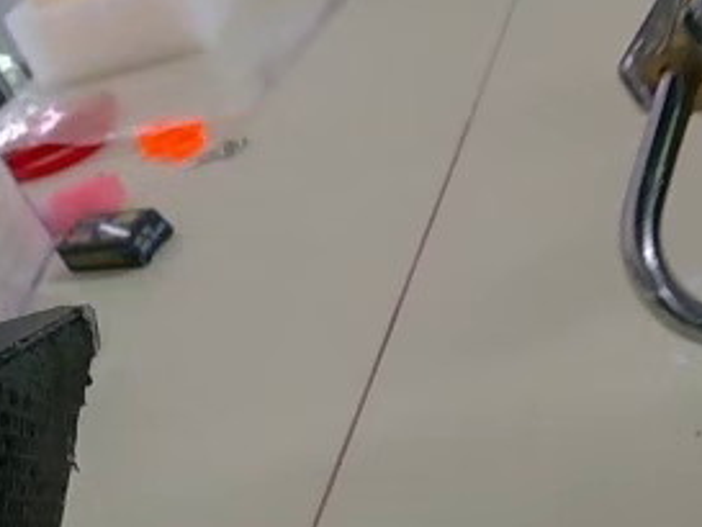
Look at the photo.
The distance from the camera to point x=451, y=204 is 15.4 in.
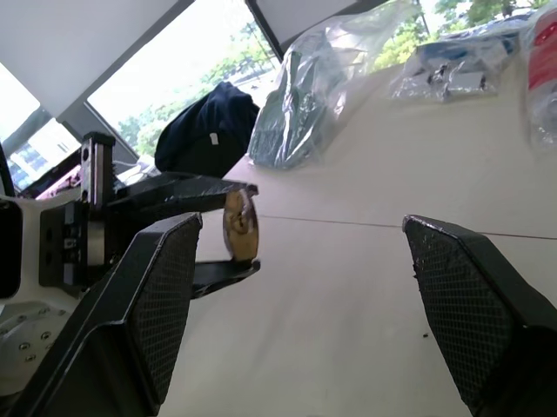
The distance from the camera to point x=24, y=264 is 5.4 in.
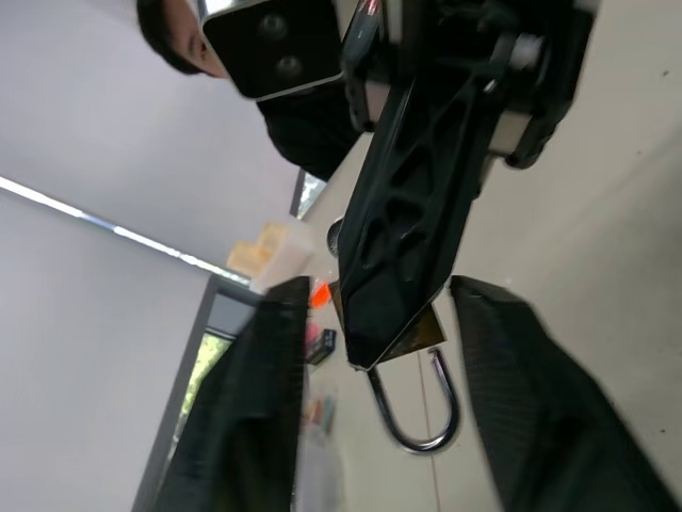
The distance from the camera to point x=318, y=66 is 5.6 in.
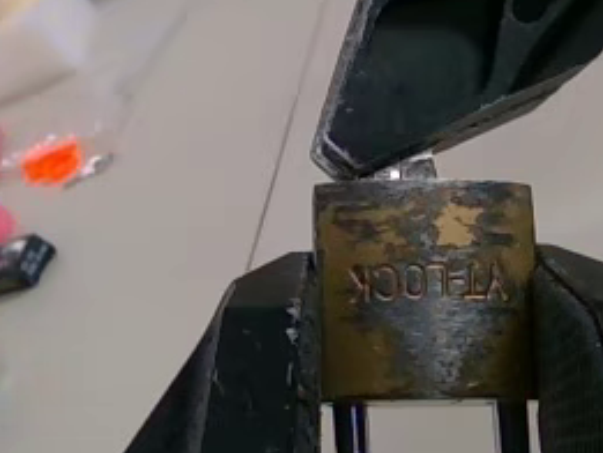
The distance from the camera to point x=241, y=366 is 2.9 in.
